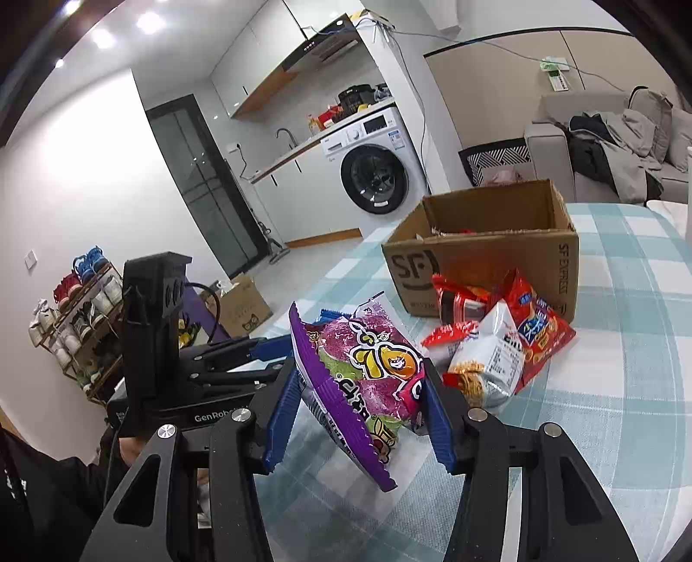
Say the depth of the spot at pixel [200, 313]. 1.308 m.
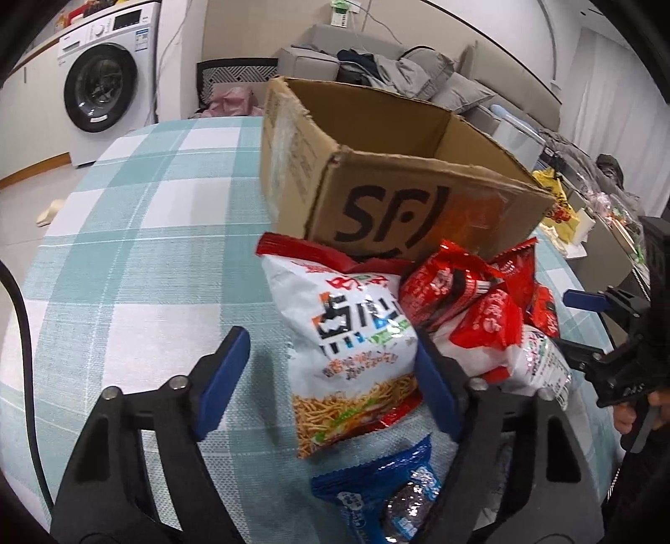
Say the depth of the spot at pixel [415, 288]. 0.149 m.
